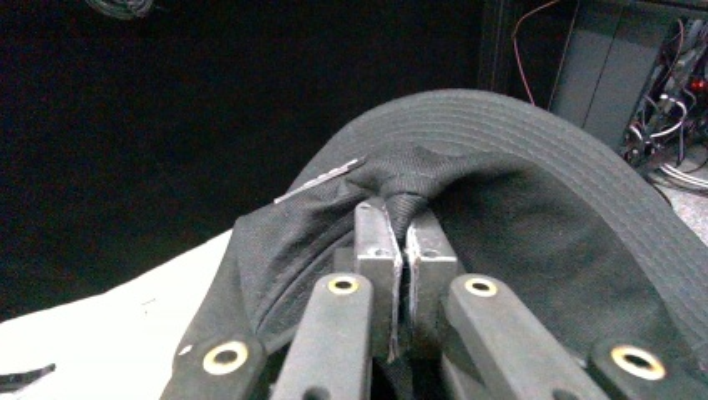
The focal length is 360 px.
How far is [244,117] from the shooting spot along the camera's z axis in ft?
3.339

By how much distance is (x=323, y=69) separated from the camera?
1.053 m

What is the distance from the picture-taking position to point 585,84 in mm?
1128

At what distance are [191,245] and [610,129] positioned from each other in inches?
54.39

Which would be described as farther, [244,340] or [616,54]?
[616,54]

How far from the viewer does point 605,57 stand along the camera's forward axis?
1.049 m

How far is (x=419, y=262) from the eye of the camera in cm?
7.6

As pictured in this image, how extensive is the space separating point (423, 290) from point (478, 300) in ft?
0.052

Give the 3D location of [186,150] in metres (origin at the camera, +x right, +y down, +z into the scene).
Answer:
(-0.456, -0.133, 0.988)

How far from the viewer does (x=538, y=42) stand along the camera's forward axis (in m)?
1.183

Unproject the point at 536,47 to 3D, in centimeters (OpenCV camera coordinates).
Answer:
(60.7, -50.5, 119.4)

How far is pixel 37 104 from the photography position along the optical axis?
2.535ft

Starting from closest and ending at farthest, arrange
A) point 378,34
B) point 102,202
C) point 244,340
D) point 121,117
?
point 244,340, point 121,117, point 102,202, point 378,34

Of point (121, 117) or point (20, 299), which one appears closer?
point (121, 117)

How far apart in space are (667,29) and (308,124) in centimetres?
97.7

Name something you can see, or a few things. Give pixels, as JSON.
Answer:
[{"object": "hat", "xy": [466, 192]}]

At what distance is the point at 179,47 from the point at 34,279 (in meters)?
0.755

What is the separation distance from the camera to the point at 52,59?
742mm
